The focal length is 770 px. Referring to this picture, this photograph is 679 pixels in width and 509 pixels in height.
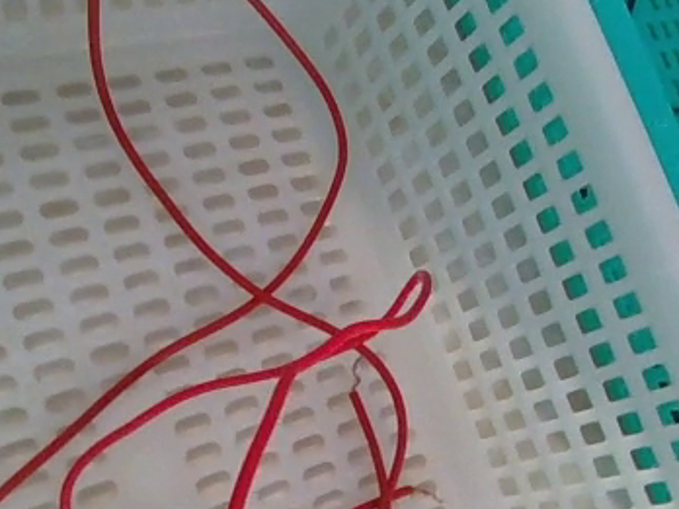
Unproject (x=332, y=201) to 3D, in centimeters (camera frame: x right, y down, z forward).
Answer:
(-0.2, -1.8, 26.9)

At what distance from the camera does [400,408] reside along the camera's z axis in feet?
0.80

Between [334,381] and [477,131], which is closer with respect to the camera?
[477,131]

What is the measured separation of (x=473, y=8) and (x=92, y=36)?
0.11 meters

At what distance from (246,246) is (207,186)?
24mm

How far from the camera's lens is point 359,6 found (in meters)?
0.26

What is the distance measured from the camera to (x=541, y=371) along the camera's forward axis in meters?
0.23

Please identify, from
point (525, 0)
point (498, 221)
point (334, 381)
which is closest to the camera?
point (525, 0)

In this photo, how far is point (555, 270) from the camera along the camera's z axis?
0.22m

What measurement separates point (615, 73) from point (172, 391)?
158 mm

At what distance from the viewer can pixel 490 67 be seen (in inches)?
8.83

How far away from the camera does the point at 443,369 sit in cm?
25.9

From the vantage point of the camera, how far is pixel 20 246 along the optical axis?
9.42 inches

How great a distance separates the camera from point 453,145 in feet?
0.79

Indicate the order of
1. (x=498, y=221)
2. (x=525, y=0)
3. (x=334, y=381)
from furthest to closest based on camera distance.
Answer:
(x=334, y=381), (x=498, y=221), (x=525, y=0)

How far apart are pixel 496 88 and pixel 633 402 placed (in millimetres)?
99

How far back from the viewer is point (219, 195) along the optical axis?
0.861ft

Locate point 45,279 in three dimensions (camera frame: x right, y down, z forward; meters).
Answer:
(-0.086, 0.008, 0.238)

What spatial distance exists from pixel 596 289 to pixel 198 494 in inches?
5.18

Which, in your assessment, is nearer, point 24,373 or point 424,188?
point 24,373

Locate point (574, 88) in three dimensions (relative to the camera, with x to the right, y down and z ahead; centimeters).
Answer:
(6.3, -4.4, 20.3)

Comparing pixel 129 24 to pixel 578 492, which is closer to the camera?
pixel 578 492

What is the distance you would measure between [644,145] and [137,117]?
15.9 cm
